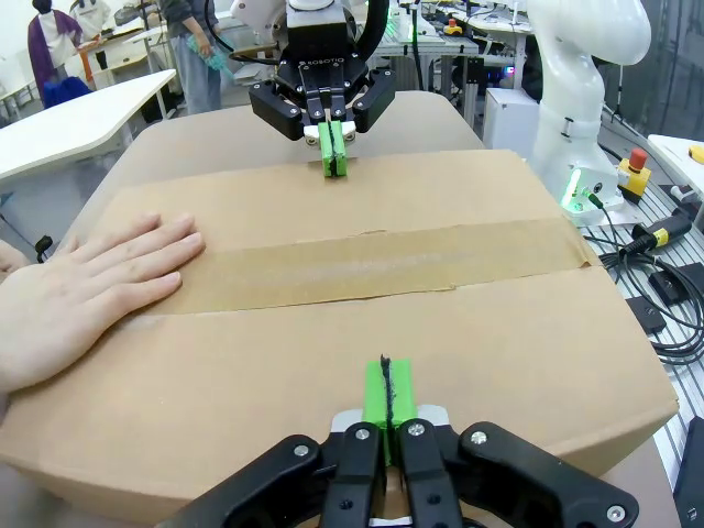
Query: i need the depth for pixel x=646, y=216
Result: Roughly 629 mm from the viewpoint.
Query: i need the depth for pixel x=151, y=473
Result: Roughly 125 mm from the viewpoint.
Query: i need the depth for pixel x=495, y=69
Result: Roughly 2083 mm from the viewpoint.
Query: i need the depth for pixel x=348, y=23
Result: Roughly 302 mm from the viewpoint.
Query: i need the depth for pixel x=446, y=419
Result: Roughly 110 mm from the viewpoint.
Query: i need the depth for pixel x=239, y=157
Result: Roughly 554 mm from the viewpoint.
